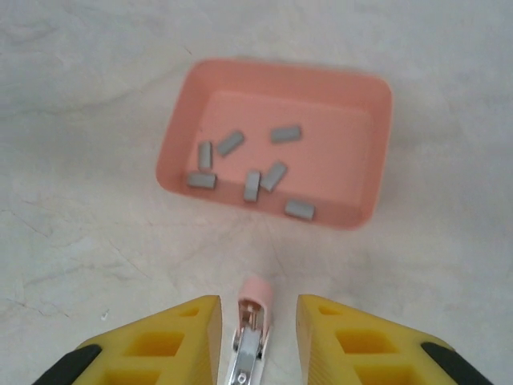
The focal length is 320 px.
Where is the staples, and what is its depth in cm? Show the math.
Location: (252, 184)
Edges: (249, 201), (254, 170)
Apparent span = √((254 − 249)² + (201 − 170)²) = 31 px
True span ≈ 2.9 cm
Distance from the camera = focal length × true span ÷ apparent span = 320 × 2.9 ÷ 31 = 29.9 cm
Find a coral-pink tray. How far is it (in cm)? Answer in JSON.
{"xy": [280, 69], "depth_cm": 27.5}
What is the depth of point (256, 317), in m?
0.215
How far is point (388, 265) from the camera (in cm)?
25.6
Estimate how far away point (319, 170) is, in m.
0.285
